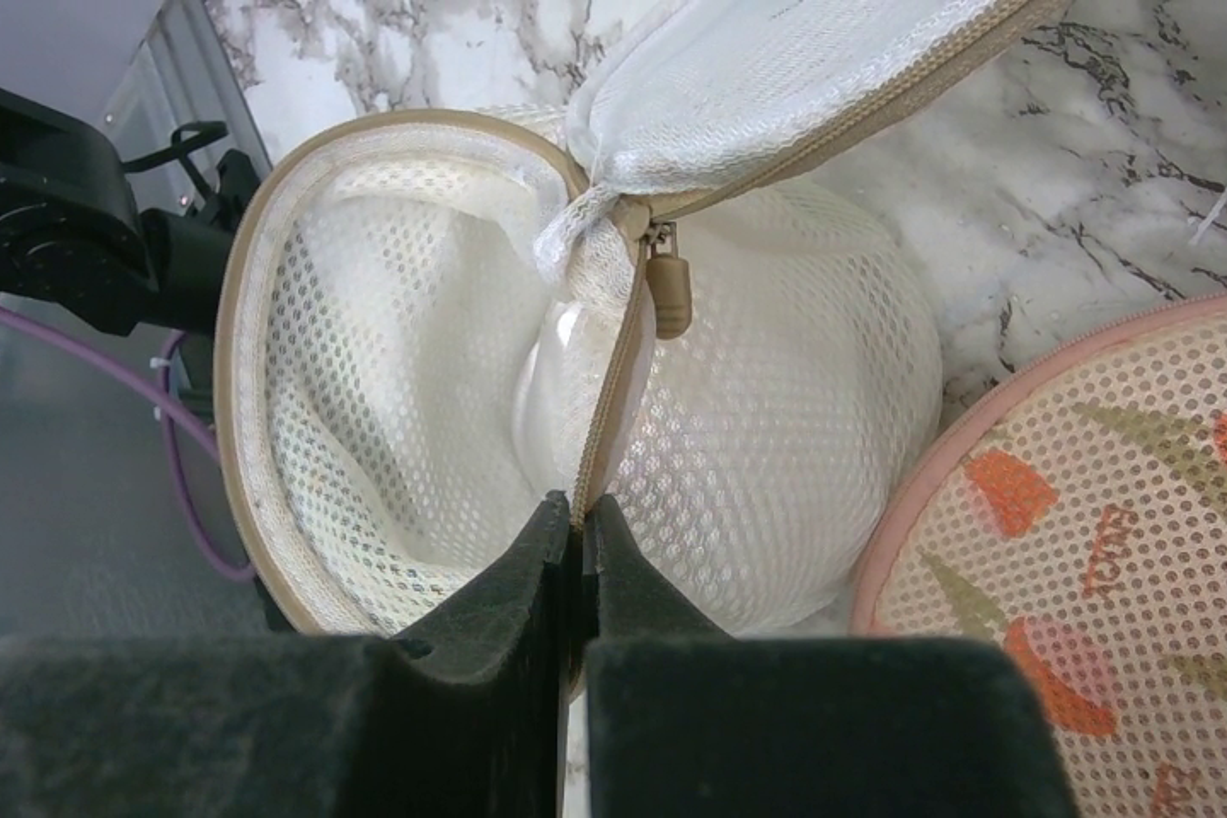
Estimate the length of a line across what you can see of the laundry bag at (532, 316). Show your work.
True size ~ 21.2 cm
Edges: (220, 318), (930, 315)
Size in pixels = sqrt((930 - 220)**2 + (318 - 315)**2) = 710 px
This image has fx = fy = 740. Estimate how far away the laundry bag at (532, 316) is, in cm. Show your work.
Depth = focal length * true size / size in pixels = 740 * 21.2 / 710 = 22.1 cm
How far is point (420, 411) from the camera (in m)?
0.232
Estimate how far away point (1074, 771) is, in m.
0.167
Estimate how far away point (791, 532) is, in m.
0.189
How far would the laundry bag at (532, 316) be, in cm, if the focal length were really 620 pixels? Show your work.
Depth = focal length * true size / size in pixels = 620 * 21.2 / 710 = 18.5 cm
